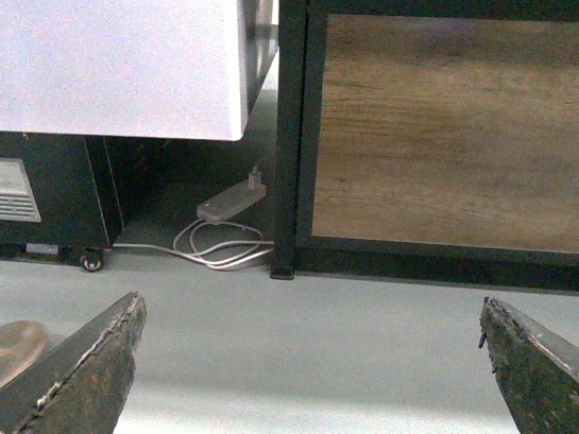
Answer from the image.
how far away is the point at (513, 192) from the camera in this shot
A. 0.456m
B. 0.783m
B
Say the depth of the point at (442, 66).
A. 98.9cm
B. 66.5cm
B
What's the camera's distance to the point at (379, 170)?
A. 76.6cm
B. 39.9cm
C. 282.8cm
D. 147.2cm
A
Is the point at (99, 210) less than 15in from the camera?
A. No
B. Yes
A
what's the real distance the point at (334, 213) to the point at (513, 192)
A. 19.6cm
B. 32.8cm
B
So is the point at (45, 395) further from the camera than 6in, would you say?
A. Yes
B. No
B
